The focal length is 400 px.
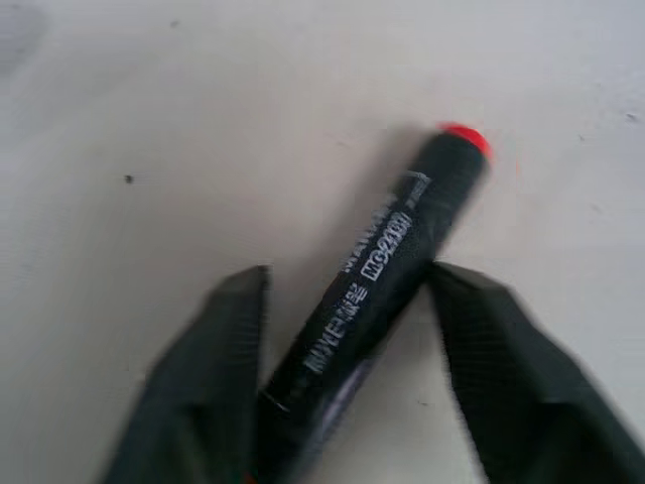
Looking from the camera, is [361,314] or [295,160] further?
[295,160]

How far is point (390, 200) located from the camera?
0.103 m

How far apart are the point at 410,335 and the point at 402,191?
3.7 cm

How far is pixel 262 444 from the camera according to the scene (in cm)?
8.3

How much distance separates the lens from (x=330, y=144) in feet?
0.414

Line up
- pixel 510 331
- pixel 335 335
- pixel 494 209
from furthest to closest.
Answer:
pixel 494 209 > pixel 335 335 > pixel 510 331

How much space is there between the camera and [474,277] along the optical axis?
0.085 metres

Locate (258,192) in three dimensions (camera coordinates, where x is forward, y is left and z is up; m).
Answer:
(0.121, 0.018, 0.015)

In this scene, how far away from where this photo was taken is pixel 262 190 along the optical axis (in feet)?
0.396

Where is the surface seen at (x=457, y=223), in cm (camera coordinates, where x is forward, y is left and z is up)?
(10.5, -3.6, 0.5)

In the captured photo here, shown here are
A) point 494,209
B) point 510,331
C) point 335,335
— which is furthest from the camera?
point 494,209

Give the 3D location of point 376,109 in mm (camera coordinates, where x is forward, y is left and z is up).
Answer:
(130, -19, 43)

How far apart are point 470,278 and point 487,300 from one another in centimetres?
1.1

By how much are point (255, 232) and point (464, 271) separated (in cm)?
5.8

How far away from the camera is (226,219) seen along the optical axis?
11.7 centimetres

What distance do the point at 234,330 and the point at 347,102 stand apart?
91mm

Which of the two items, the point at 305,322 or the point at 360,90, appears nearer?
the point at 305,322

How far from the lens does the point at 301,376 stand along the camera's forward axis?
8.6 cm

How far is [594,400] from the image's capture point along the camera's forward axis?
0.061 meters

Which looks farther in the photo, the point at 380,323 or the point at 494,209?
the point at 494,209

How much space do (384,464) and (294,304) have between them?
4.3 cm

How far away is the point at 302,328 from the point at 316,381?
0.013 m

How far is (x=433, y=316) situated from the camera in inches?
4.09
